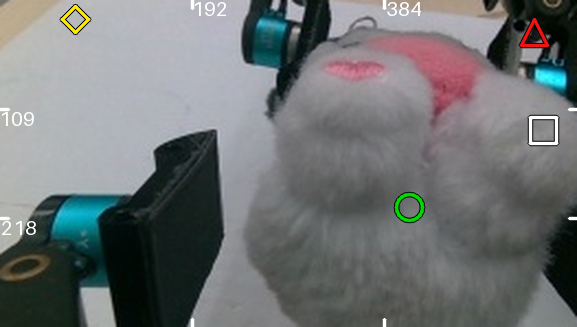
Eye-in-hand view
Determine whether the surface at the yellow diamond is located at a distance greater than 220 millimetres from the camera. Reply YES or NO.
YES
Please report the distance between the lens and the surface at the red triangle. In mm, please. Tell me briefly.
Around 114 millimetres.
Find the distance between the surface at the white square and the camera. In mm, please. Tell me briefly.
Looks like 47 millimetres.
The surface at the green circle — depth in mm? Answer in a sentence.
That's 52 millimetres.
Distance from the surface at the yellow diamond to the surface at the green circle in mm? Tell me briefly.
~515 millimetres
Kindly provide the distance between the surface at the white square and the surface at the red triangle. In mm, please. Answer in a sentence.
I'd say 81 millimetres.
